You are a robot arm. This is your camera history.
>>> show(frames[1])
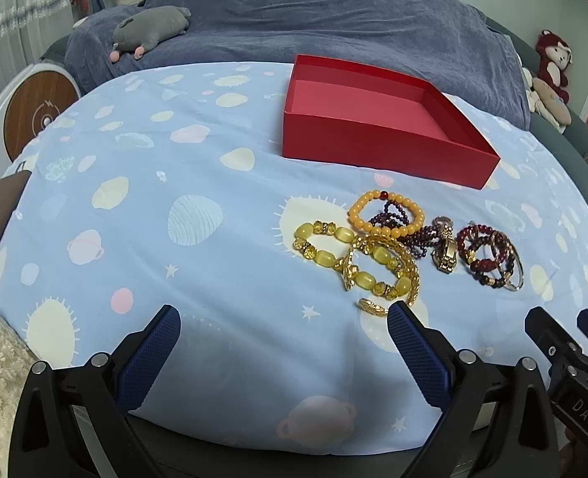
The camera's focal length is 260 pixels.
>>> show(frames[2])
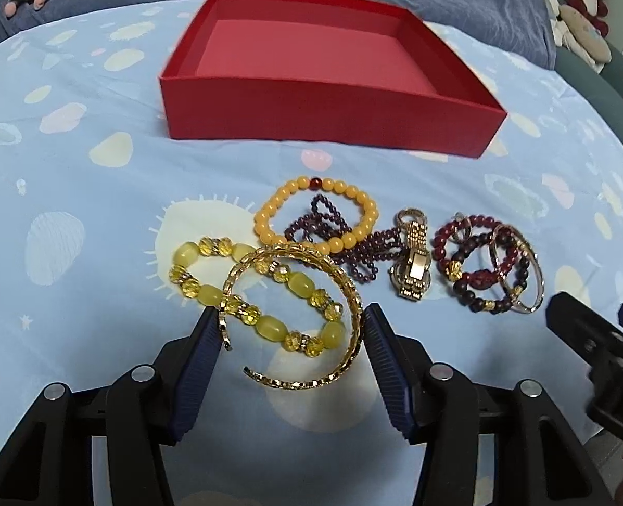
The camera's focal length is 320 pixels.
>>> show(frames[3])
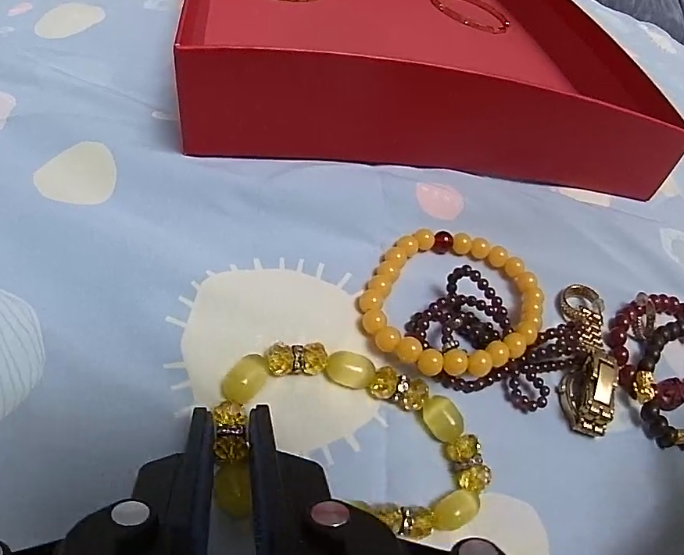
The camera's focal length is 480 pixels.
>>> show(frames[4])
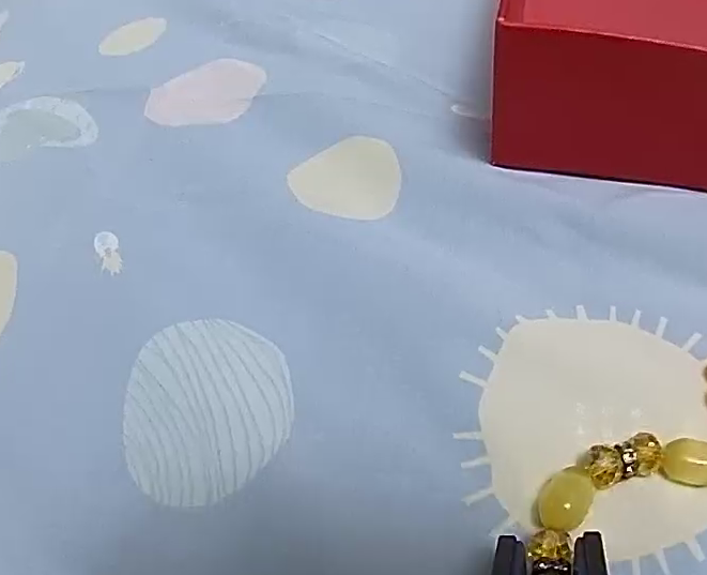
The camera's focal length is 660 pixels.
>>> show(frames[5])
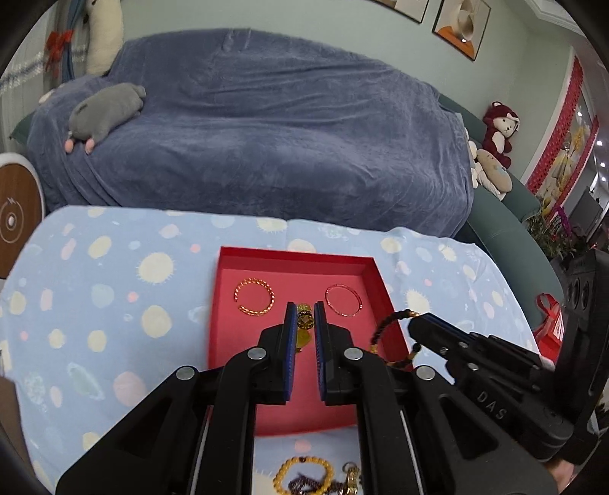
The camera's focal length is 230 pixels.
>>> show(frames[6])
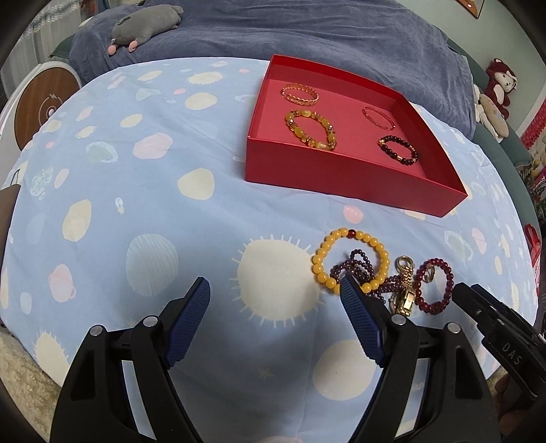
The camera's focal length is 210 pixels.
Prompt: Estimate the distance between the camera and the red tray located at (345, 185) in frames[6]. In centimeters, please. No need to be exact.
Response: 17

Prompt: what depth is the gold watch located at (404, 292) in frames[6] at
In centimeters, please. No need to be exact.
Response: 14

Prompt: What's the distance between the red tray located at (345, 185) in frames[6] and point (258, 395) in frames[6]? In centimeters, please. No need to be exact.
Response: 18

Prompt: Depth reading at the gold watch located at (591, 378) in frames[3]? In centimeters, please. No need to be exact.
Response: 14

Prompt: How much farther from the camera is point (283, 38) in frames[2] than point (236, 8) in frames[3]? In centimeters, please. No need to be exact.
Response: 4

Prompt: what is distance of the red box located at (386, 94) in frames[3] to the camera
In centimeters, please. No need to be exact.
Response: 16

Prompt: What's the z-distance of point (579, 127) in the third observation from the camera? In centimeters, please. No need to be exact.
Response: 18

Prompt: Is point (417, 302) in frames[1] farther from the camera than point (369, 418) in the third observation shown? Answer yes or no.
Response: yes

